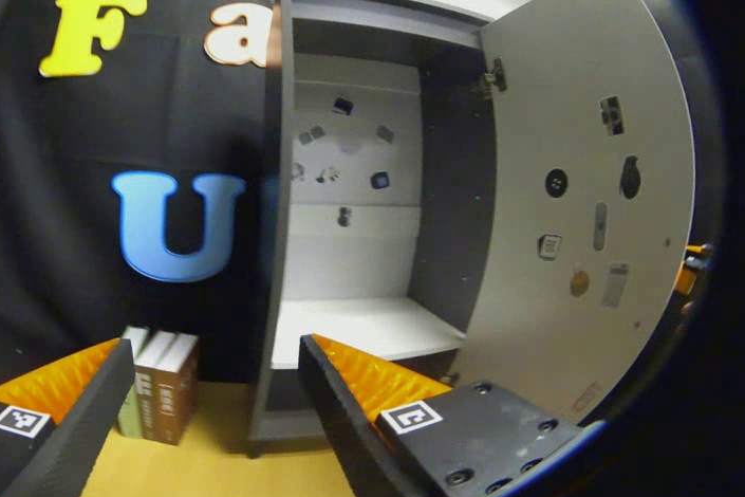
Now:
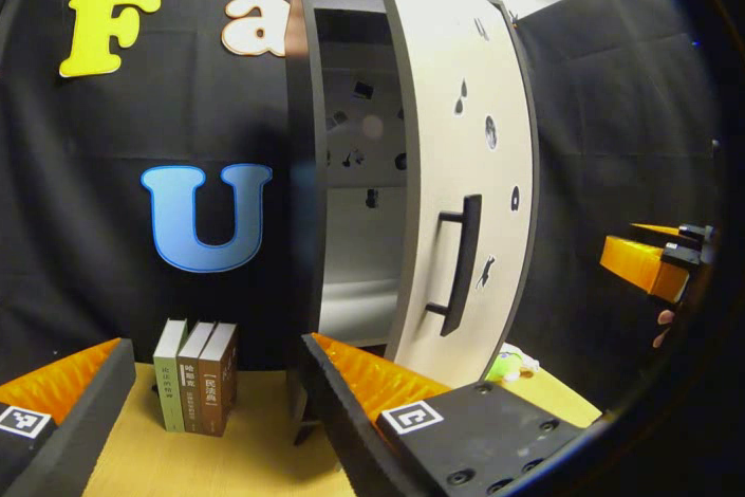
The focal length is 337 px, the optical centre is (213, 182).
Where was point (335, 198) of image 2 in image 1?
[300, 214]
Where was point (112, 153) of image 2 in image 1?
[85, 156]
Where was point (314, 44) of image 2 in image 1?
[288, 55]
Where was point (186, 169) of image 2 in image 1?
[158, 176]
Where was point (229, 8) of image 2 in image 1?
[215, 16]
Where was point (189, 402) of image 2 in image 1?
[146, 410]
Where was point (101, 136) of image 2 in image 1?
[76, 138]
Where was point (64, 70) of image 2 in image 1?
[45, 69]
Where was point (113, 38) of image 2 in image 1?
[96, 39]
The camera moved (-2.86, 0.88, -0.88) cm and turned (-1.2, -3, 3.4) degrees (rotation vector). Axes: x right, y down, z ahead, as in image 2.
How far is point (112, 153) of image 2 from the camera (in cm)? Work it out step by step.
In image 1: (85, 156)
Lens distortion: small
With the camera's turn undone = (85, 156) rotated by (1.2, 3, -3.4) degrees = (103, 156)
Parallax in x = 103 − 112 = -9 px, too small to triangulate
Estimated depth ≈ 85.1 cm
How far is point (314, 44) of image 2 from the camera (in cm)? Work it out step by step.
In image 1: (288, 55)
Lens distortion: too large to triangulate
Estimated depth ≈ 40.9 cm
